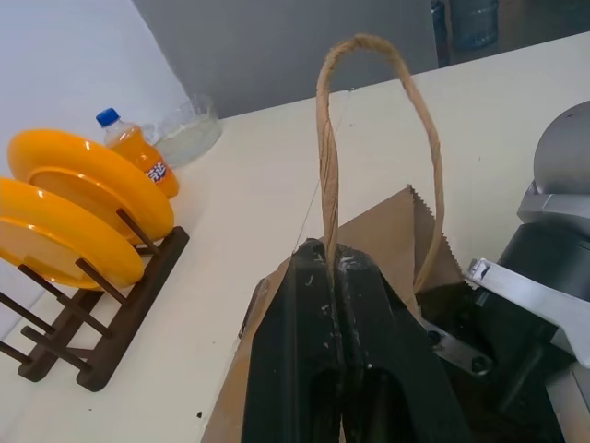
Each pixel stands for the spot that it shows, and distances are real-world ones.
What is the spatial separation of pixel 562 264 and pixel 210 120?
679mm

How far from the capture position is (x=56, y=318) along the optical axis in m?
0.424

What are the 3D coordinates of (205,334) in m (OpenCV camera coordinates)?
(-0.087, 0.107, 0.353)

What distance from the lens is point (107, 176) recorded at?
0.387 m

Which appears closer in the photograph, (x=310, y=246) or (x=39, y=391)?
(x=310, y=246)

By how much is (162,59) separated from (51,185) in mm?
548

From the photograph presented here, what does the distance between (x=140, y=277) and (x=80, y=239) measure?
8.1 centimetres

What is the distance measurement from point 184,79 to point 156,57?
0.283ft

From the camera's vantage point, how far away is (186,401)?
305 mm

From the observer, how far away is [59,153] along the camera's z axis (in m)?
0.374

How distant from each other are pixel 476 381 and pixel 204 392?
0.228 m

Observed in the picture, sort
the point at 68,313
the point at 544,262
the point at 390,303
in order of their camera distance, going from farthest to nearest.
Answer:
1. the point at 68,313
2. the point at 544,262
3. the point at 390,303

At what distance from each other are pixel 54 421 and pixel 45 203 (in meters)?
0.208

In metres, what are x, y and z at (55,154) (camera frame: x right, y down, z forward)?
(-0.247, -0.071, 0.375)

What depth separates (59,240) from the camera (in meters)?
0.344

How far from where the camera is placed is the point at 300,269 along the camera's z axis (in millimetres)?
76

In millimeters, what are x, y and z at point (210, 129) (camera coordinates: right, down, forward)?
(-166, -183, 718)

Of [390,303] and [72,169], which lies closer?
[390,303]

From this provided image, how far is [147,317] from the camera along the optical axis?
15.68 inches

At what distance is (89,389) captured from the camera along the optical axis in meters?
0.348

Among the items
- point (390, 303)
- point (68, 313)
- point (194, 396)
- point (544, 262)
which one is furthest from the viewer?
point (68, 313)

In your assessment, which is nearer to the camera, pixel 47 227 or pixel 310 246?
pixel 310 246

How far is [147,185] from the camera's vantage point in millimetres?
407
